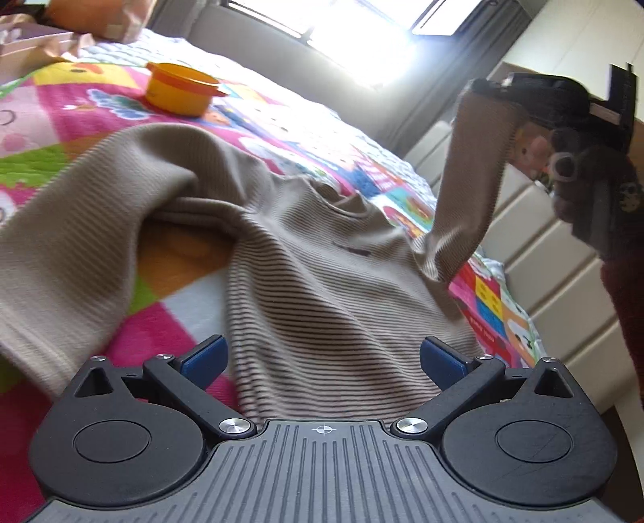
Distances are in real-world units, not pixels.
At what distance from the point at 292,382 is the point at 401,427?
11.7 centimetres

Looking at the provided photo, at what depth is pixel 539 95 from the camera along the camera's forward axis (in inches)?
7.70

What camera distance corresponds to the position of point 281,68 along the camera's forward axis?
5.932 feet

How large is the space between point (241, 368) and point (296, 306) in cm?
6.5

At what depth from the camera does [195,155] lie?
228 mm

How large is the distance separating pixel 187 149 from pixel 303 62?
2.082 meters

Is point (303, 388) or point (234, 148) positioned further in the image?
point (234, 148)

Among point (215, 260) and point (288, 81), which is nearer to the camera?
point (215, 260)

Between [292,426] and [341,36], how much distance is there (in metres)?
2.465

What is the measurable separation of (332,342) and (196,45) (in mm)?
2280

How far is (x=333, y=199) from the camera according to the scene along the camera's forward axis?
392mm

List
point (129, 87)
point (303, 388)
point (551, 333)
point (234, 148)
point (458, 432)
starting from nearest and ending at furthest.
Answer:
1. point (458, 432)
2. point (303, 388)
3. point (234, 148)
4. point (129, 87)
5. point (551, 333)

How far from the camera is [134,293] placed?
15.4cm

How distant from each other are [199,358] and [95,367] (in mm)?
42

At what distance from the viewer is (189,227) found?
8.62 inches

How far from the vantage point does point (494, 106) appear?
0.246 metres

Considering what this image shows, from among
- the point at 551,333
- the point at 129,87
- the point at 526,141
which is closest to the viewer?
the point at 129,87

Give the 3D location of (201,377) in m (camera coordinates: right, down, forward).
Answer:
(-0.048, 0.044, 0.106)

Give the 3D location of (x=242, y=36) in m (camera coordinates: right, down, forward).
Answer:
(-0.558, -1.587, 1.593)

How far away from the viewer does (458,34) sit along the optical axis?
126.8 centimetres

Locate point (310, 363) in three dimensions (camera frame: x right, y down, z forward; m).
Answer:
(-0.008, 0.065, 0.189)

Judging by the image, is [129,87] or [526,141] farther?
[526,141]

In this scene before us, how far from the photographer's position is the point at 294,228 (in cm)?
30.5
